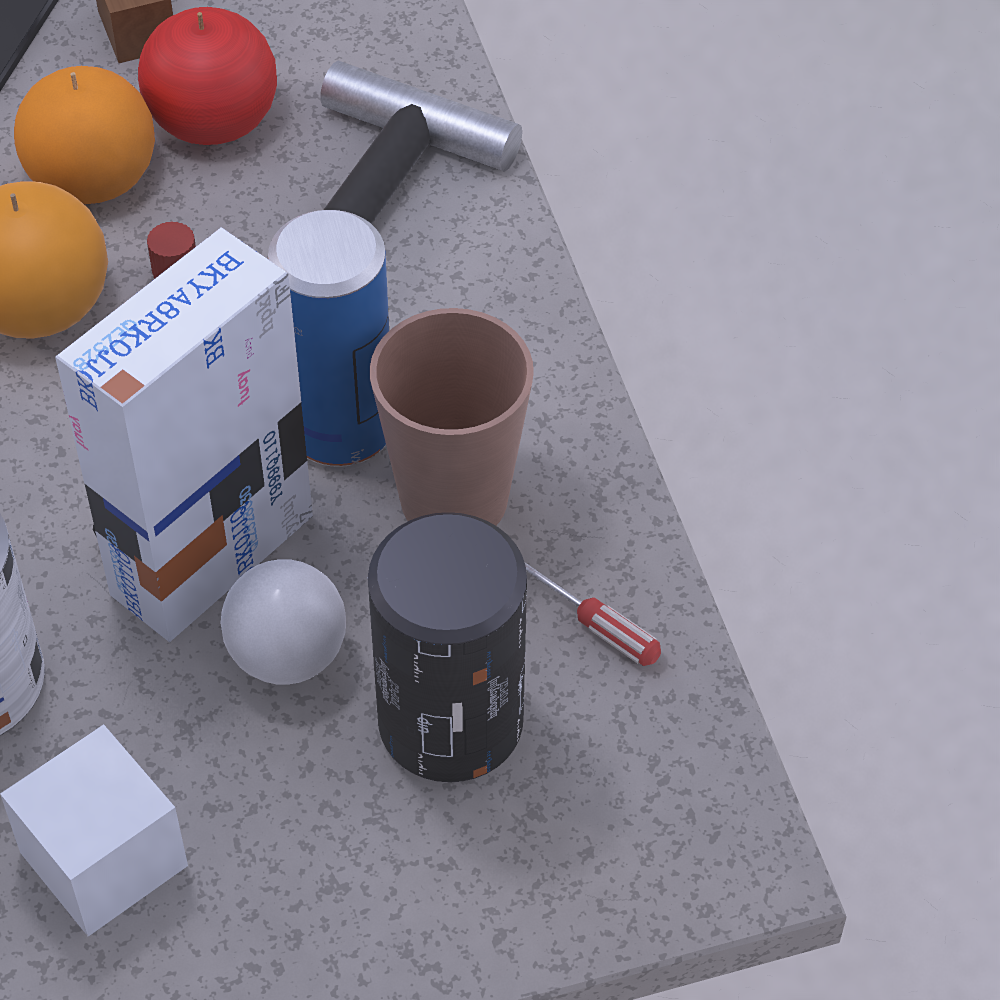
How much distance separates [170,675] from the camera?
1.089 metres

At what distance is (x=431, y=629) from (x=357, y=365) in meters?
0.184

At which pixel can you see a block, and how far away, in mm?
[95,829], 982 mm

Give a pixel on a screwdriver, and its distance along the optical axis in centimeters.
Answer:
[609,625], 109.0 centimeters

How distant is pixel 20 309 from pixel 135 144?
121mm

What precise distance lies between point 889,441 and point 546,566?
3.445 ft

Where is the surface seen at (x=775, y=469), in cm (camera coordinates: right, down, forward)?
(24.5, -2.7, 210.0)

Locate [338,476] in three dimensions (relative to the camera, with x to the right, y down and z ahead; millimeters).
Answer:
(-79, -12, 1157)

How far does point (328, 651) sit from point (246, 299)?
0.169 meters

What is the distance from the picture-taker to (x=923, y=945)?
1.828m

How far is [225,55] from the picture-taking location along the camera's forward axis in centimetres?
124.0

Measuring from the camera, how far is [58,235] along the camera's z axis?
1159mm

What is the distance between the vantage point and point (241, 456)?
105.5cm

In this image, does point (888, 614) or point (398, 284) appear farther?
point (888, 614)

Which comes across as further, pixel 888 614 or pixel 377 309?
pixel 888 614

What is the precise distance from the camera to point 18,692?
1.054 meters

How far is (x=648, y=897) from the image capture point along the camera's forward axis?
40.27 inches

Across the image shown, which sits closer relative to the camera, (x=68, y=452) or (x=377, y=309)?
(x=377, y=309)

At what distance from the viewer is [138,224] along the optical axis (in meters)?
1.255
